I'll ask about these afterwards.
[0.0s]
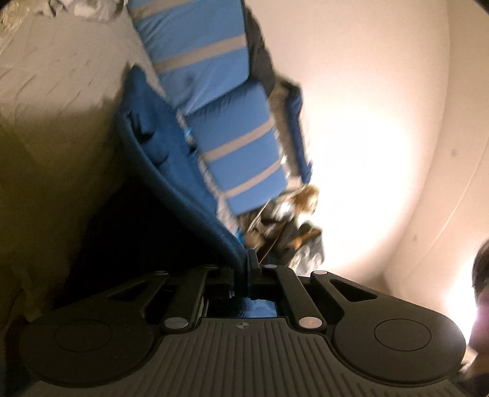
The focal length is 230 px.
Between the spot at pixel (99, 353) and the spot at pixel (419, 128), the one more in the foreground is the spot at pixel (99, 353).
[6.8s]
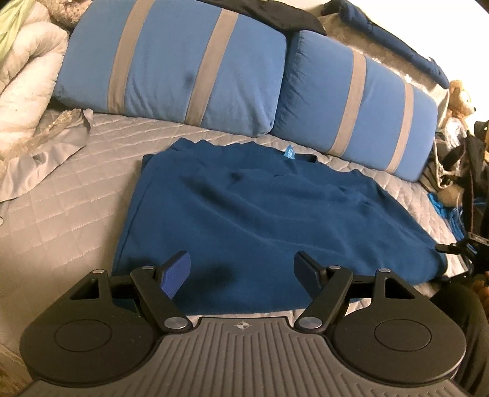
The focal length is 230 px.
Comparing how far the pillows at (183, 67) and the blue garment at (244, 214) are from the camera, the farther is the pillows.
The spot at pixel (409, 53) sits 46.1cm from the camera.
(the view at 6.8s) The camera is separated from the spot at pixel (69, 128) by 36.6cm.
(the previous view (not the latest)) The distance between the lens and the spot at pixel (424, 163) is 166.0cm.
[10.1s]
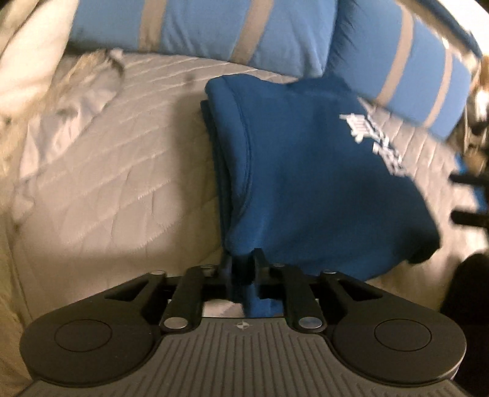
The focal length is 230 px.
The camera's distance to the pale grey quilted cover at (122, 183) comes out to 21.2cm.
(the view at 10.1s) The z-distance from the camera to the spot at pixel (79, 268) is 15.6cm.
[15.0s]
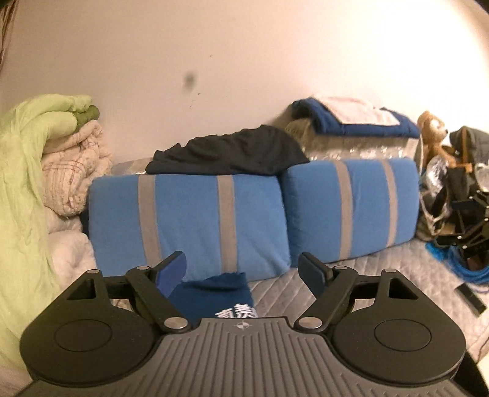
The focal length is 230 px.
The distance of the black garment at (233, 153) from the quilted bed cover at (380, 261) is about 60.8cm.
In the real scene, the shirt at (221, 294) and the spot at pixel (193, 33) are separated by 90.7cm, point to point.
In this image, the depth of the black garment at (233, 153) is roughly 64.8cm.
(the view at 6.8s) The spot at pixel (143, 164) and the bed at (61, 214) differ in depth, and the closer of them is the bed at (61, 214).
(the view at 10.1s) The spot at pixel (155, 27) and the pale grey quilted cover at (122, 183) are 33.4cm apart.
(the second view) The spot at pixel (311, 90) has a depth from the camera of 49.6cm.
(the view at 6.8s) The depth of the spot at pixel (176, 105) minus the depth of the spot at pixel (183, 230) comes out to 22.9cm.
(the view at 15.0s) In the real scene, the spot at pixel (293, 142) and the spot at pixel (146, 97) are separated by 57.1cm, point to point.
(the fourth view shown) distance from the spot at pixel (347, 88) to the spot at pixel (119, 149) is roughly 99.1cm
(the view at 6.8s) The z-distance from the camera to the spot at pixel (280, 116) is 53.8cm.
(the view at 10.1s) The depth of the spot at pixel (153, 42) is 34.2cm.
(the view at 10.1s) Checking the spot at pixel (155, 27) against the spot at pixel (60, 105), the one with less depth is the spot at pixel (60, 105).
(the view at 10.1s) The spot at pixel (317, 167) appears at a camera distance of 19.2cm.
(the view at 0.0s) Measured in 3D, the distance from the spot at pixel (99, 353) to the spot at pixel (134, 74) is 51.5cm.
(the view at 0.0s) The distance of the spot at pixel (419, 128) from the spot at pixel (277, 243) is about 150.7cm.
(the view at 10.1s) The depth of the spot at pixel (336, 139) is 21.3cm.
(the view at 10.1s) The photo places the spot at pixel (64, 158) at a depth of 20.6cm.
